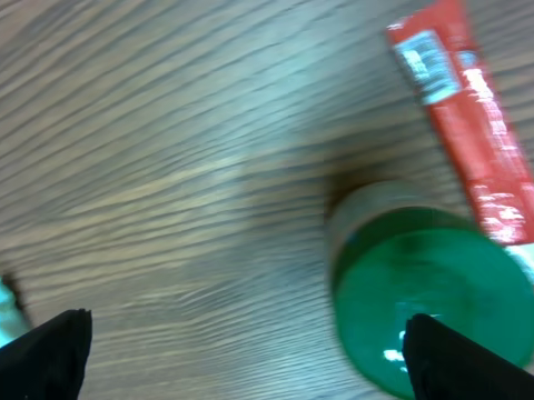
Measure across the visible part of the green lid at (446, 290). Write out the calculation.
Physical size ~ 5.5 cm
Endpoints: (337, 322), (521, 270)
Size in the image = sqrt((521 - 337)**2 + (322 - 270)**2) = 191 px
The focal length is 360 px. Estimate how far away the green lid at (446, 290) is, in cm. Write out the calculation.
Distance from the camera = focal length * physical size / size in the image = 360 * 5.5 / 191 = 10.4 cm
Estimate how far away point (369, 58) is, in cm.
17.8
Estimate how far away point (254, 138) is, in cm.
19.7
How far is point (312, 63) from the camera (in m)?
0.184
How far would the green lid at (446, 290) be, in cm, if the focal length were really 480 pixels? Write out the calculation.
Distance from the camera = focal length * physical size / size in the image = 480 * 5.5 / 191 = 13.8 cm
